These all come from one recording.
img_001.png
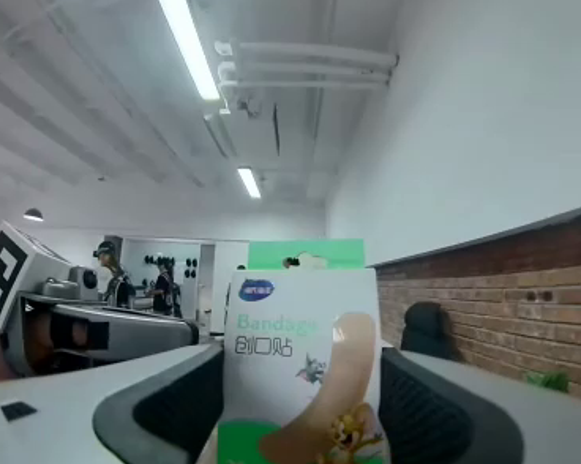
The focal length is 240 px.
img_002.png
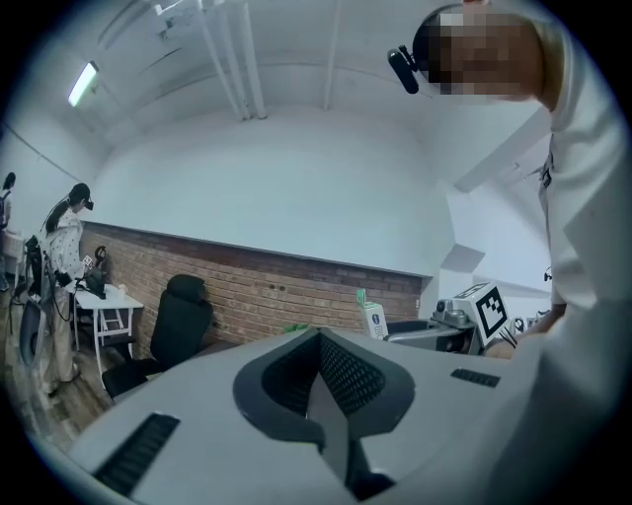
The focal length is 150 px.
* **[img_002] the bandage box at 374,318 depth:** 0.6 ft
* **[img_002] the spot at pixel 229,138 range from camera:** 3.7 ft
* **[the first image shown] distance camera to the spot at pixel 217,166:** 15.0 ft
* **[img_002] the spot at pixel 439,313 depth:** 0.6 ft
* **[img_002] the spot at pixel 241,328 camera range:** 3.0 ft
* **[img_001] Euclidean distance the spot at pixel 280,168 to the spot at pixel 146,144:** 8.2 ft
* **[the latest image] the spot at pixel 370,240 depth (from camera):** 3.2 ft
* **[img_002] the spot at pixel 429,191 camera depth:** 3.6 ft
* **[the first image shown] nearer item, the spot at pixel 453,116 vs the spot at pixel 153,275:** the spot at pixel 453,116
